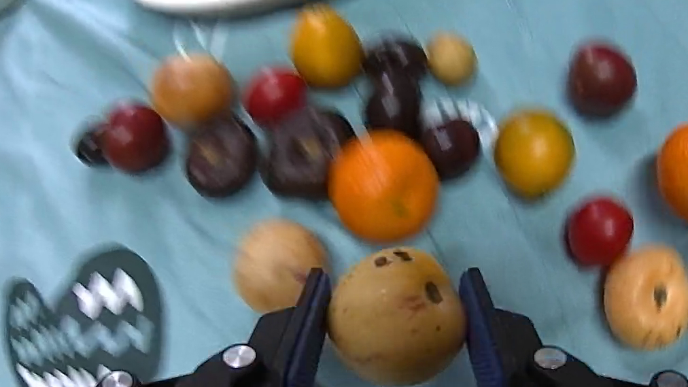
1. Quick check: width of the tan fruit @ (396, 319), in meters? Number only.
0.034
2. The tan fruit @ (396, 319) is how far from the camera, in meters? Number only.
0.093
